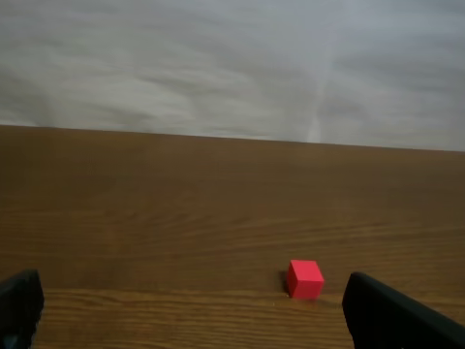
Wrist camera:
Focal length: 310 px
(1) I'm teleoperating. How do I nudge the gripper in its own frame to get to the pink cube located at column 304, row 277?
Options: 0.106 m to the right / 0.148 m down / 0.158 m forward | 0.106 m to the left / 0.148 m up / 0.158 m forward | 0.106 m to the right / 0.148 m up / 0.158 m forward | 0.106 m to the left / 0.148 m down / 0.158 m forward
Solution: 0.106 m to the right / 0.148 m down / 0.158 m forward
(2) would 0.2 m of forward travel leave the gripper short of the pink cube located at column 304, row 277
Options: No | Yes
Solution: No
